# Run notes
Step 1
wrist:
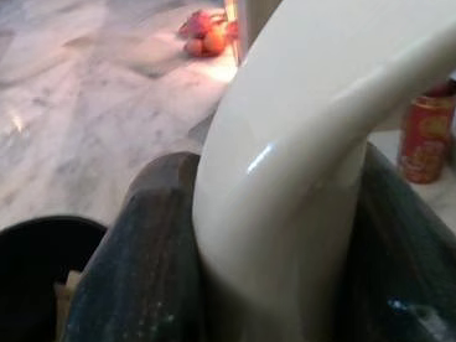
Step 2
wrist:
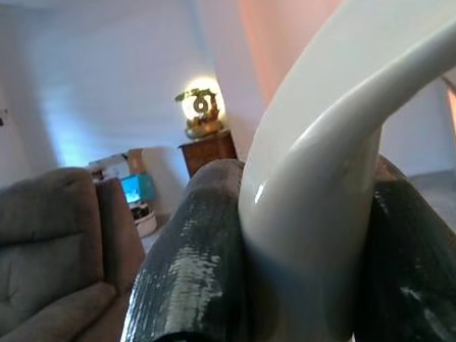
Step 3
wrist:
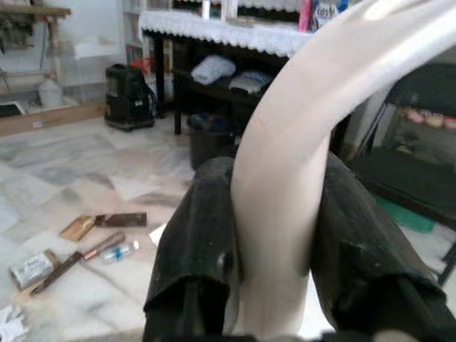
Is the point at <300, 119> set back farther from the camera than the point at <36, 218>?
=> no
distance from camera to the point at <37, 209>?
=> 123.4cm
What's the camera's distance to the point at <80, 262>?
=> 100.6cm
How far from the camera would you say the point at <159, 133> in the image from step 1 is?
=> 145.9cm
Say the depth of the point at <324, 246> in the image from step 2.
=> 6.2cm
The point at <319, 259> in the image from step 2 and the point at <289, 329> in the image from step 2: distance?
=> 1.7cm
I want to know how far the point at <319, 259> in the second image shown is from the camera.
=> 6.3cm
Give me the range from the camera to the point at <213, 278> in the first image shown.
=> 6.4cm
